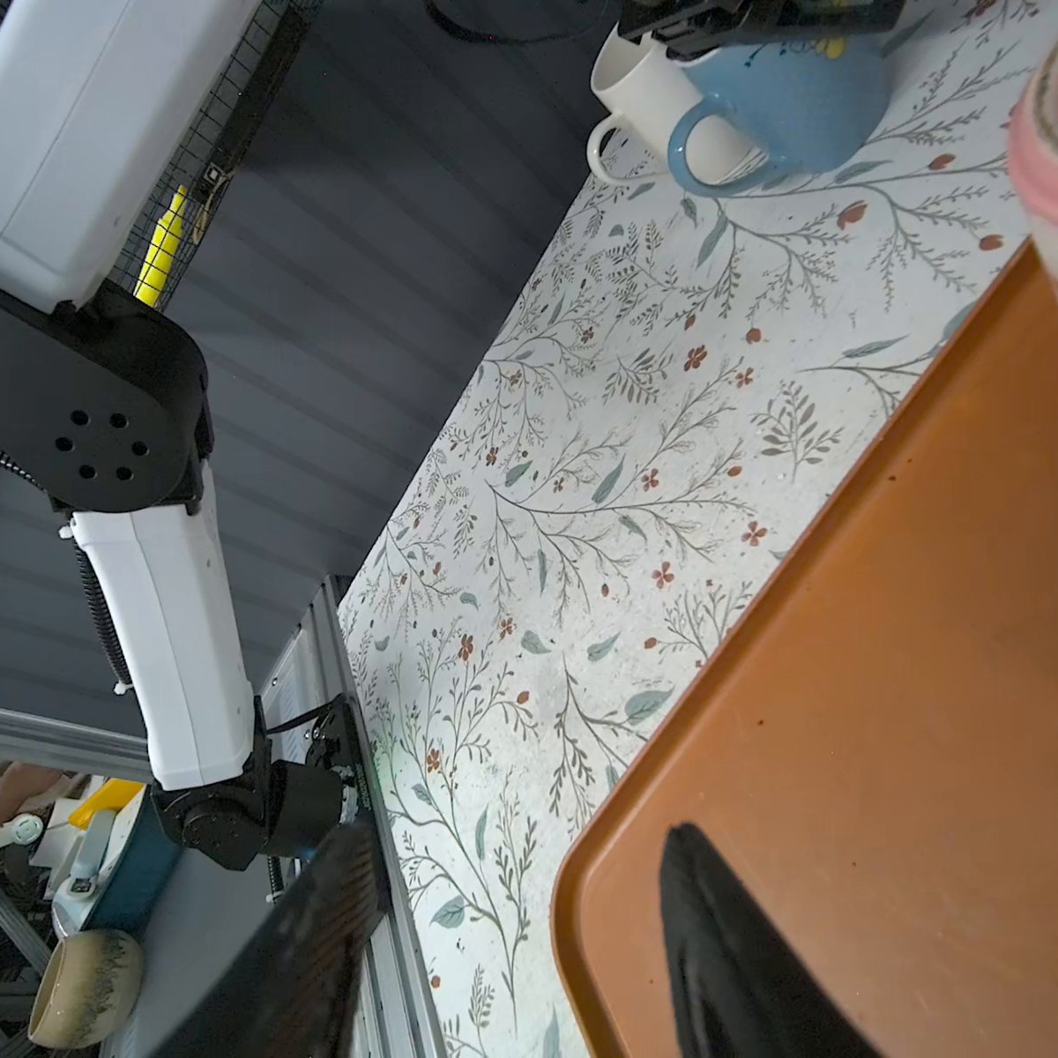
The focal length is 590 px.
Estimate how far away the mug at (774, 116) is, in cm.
32.8
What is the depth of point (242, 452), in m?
0.644
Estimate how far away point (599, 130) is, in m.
0.391
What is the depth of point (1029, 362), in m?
0.226
